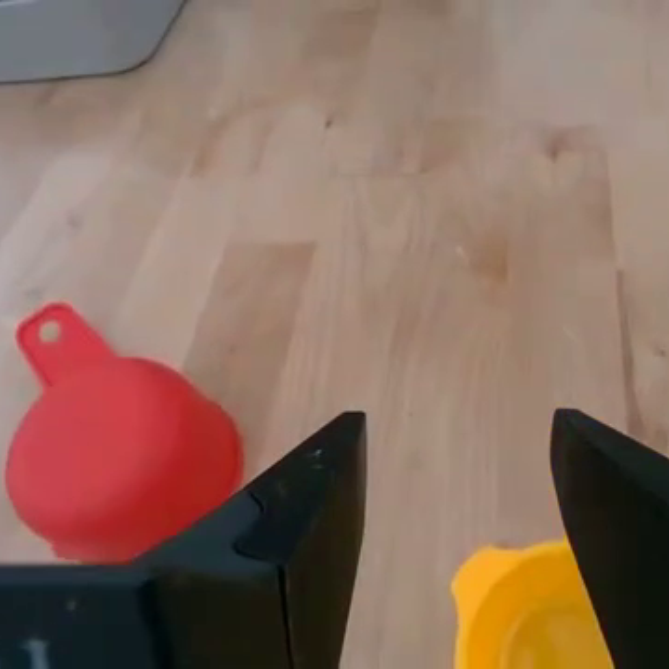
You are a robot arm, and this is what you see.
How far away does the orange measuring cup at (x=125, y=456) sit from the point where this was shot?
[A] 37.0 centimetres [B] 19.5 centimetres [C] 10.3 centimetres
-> [B] 19.5 centimetres
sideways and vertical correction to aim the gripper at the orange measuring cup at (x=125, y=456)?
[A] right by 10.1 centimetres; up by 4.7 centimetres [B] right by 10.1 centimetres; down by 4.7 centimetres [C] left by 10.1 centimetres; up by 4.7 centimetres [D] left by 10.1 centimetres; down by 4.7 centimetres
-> [D] left by 10.1 centimetres; down by 4.7 centimetres
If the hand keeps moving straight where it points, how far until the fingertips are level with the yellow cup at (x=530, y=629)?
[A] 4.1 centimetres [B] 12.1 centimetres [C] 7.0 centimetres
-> [A] 4.1 centimetres
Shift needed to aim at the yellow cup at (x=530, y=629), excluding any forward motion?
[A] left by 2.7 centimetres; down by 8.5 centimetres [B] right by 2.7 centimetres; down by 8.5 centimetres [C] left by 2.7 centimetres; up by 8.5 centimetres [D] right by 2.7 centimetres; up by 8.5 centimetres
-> [B] right by 2.7 centimetres; down by 8.5 centimetres
